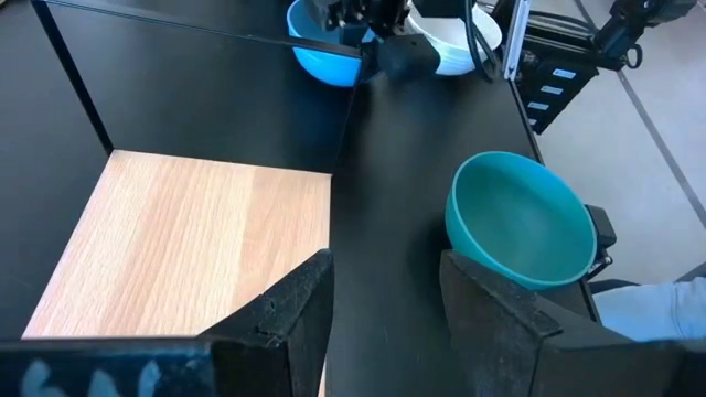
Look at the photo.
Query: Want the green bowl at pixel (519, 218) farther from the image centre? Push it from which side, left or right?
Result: left
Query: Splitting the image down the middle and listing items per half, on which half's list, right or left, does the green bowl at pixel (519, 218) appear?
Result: right
